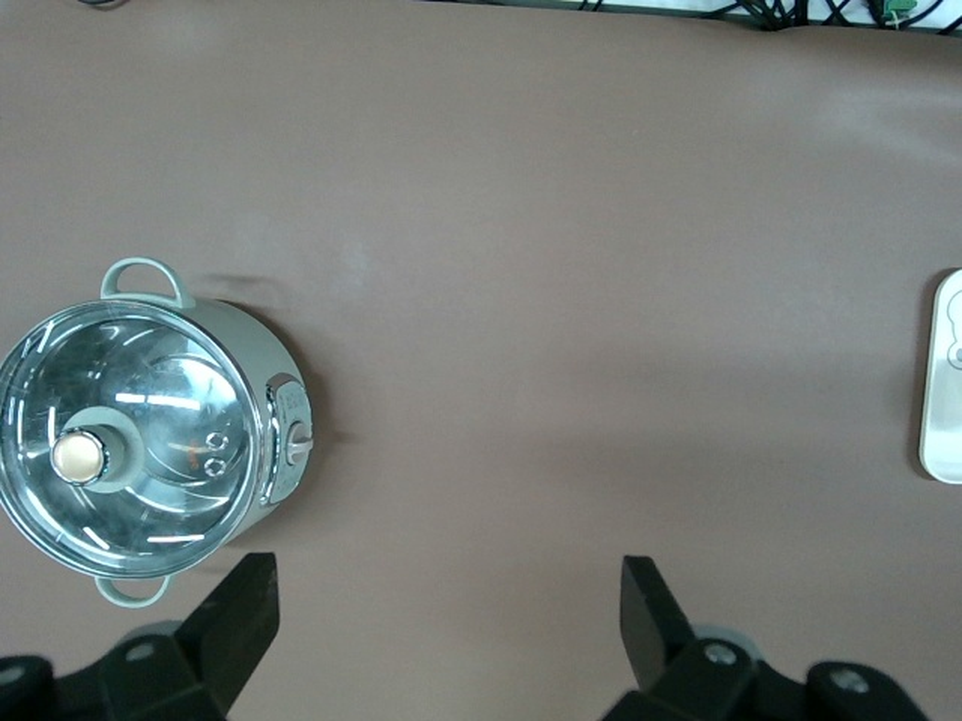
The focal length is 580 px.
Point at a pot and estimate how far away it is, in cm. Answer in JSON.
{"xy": [155, 431], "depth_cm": 55.7}
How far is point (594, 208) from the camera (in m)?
0.594
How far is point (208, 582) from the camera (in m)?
0.640
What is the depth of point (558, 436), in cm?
61.4
